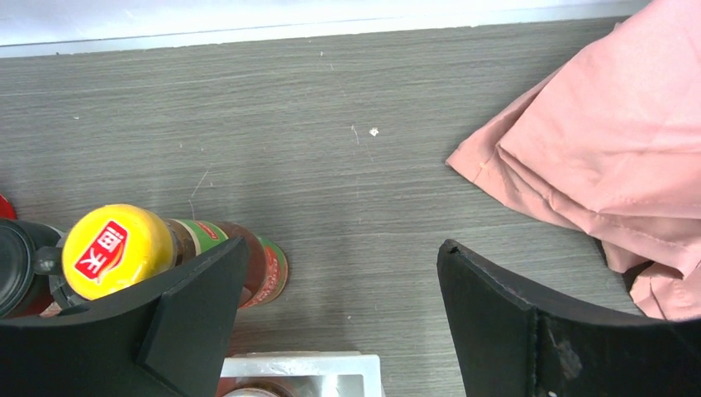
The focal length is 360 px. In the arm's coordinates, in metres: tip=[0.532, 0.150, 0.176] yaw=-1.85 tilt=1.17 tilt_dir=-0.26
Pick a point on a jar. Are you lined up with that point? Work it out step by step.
Jar: pixel (125, 246)
Going straight down, the gripper lands at: (349, 278)
Gap right in the image ~ -0.069 m
Gap up in the image ~ -0.005 m, after correcting for the viewing angle (in raw pixels, the point is above the landing spot)
Image right, in the arm's axes = (cos(yaw), sin(yaw)) = (cos(-1.85), sin(-1.85)) = (-0.276, -0.961)
Image up, in the arm's axes = (-sin(yaw), cos(yaw)) = (0.961, -0.276)
Move = gap right * image right + gap up * image up = -0.069 * (-0.276, -0.961) + (-0.005) * (0.961, -0.276) = (0.014, 0.068) m
New position = tip + move = (0.532, 0.150) + (0.014, 0.068) = (0.546, 0.218) m
Length of the move = sqrt(0.014**2 + 0.068**2) = 0.069 m
Lined up (within 0.02 m)? 0.069 >= 0.02, so no
